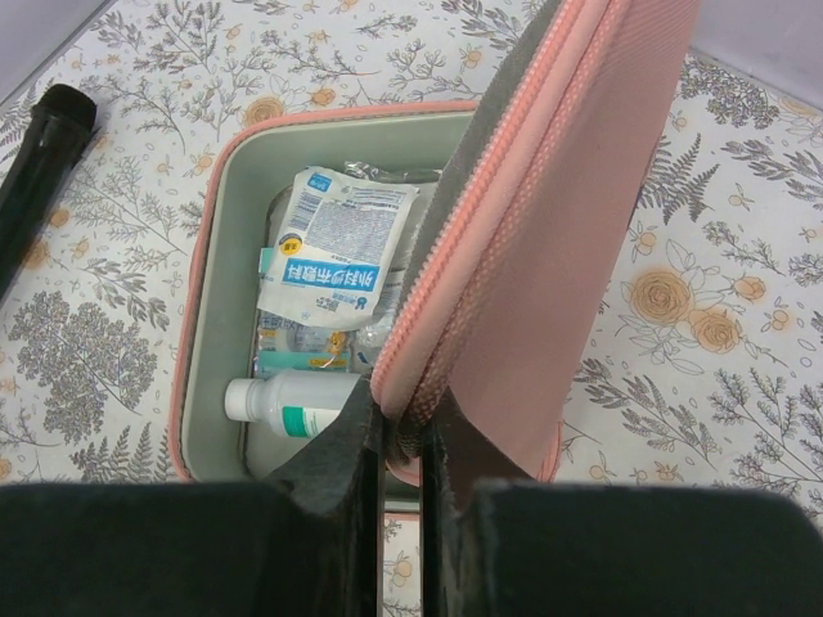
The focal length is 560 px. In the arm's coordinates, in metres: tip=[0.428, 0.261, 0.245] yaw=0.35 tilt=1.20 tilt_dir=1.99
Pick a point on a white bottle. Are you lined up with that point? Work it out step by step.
White bottle: pixel (297, 399)
Where the gripper would land if lowered straight down: (476, 453)
Gap right in the image ≈ -0.109 m
Gap up in the image ≈ 0.032 m
Image right, in the arm's axes = (cos(yaw), sin(yaw)) = (cos(0.35), sin(0.35)) = (0.939, 0.343)
Image up, in the arm's axes = (-sin(yaw), cos(yaw)) = (-0.343, 0.939)
Move = gap right × image right + gap up × image up = -0.109 × (0.939, 0.343) + 0.032 × (-0.343, 0.939) = (-0.113, -0.007) m
Goal = tip + move = (0.428, 0.261) + (-0.113, -0.007) = (0.315, 0.254) m
Length of the move = √((-0.113)² + (-0.007)²) = 0.113 m
Lined up (within 0.02 m)? 0.113 ≥ 0.02, so no
